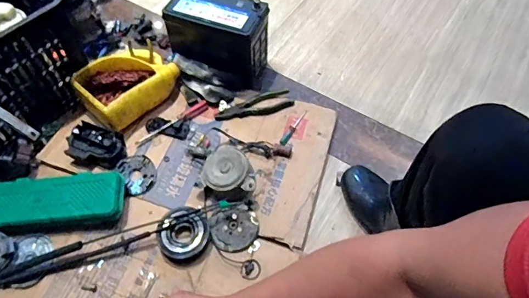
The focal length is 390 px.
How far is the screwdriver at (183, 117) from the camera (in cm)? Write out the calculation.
Edges: (139, 145), (207, 102)
Physical span across the line of sight ≈ 19.5 cm
Apparent span = √((207 − 139)² + (145 − 102)²) = 80 px
Distance = focal length × physical span ÷ apparent span = 390 × 19.5 ÷ 80 = 95.1 cm
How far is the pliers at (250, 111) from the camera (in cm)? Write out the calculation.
Edges: (214, 117), (289, 92)
Physical span across the line of sight ≈ 19.5 cm
Apparent span = √((289 − 214)² + (117 − 92)²) = 79 px
Distance = focal length × physical span ÷ apparent span = 390 × 19.5 ÷ 79 = 96.3 cm
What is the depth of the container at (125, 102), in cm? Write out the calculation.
Edges: (94, 116), (174, 63)
Physical span across the line of sight ≈ 23.8 cm
Apparent span = √((174 − 94)² + (116 − 63)²) = 96 px
Distance = focal length × physical span ÷ apparent span = 390 × 23.8 ÷ 96 = 96.7 cm
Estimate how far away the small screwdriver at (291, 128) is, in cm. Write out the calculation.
Edges: (306, 110), (281, 145)
Physical span across the line of sight ≈ 10.4 cm
Apparent span = √((306 − 281)² + (145 − 110)²) = 43 px
Distance = focal length × physical span ÷ apparent span = 390 × 10.4 ÷ 43 = 94.3 cm
